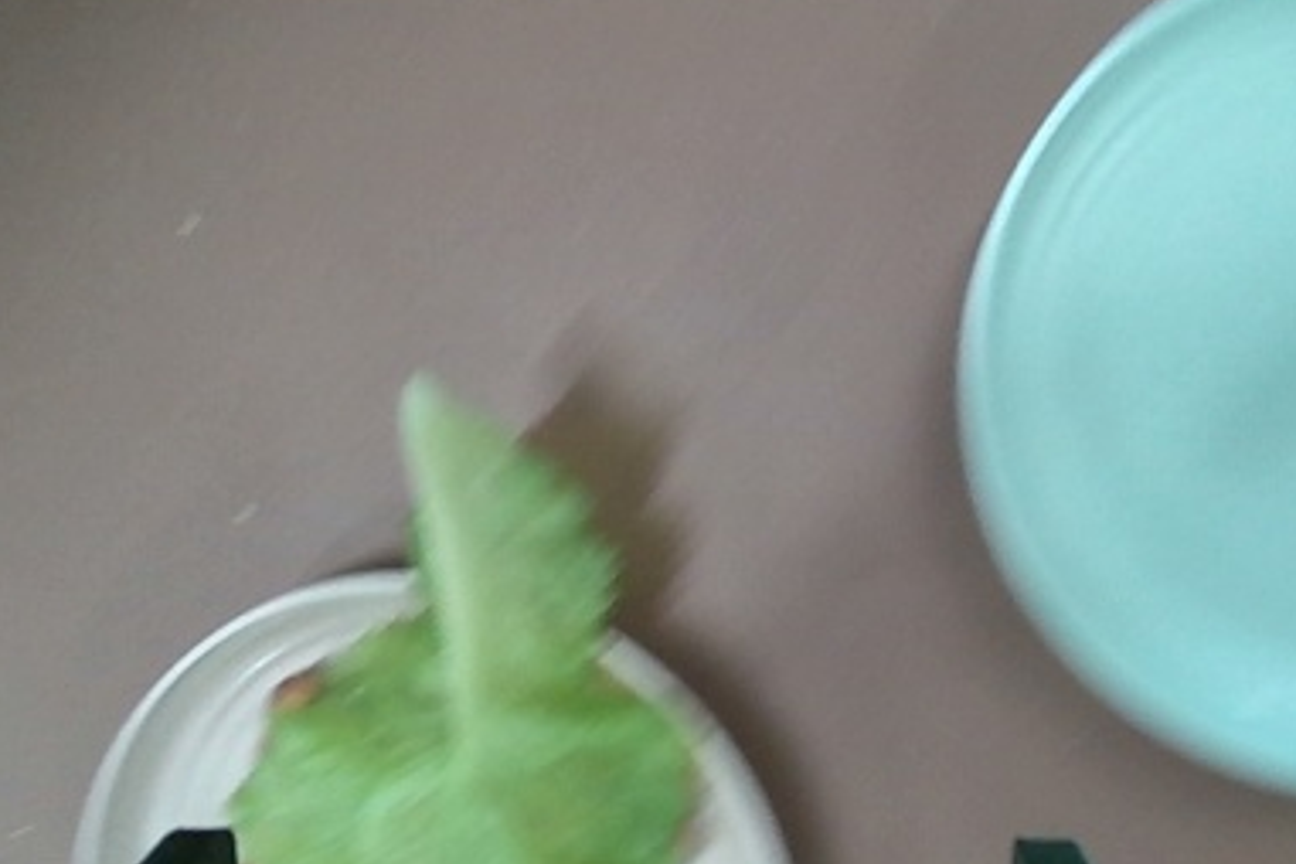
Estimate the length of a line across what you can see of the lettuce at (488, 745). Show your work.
Actual size ≈ 10.3 cm
Opposite edges: (317, 674), (681, 825)
Size in the image = √((681 - 317)² + (825 - 674)²) = 394 px
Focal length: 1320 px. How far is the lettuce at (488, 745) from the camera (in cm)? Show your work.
Distance from the camera = focal length · actual size / size in the image = 1320 · 10.3 / 394 = 34.5 cm
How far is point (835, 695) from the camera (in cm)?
34.9
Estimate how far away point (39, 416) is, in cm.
38.5
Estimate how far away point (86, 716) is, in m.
0.39
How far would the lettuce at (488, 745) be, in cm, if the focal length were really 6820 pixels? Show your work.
Distance from the camera = focal length · actual size / size in the image = 6820 · 10.3 / 394 = 178.3 cm
